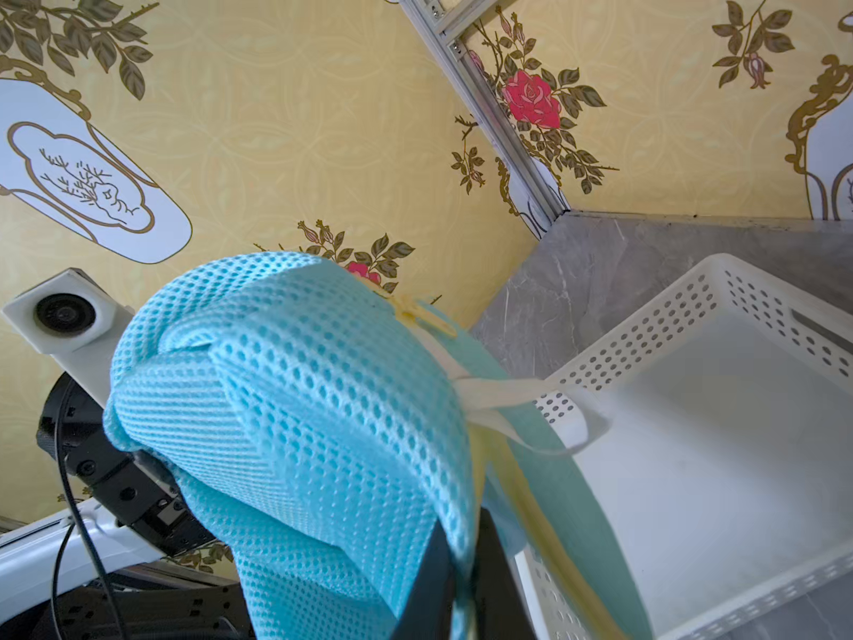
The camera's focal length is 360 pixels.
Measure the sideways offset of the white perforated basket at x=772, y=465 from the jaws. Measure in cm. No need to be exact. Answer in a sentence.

That's 29 centimeters to the right.

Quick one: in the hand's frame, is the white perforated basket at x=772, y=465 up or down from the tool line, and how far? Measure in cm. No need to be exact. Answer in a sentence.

It's 17 centimeters down.

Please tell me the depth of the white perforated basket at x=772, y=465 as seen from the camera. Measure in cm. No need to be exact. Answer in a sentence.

It's about 33 centimeters away.

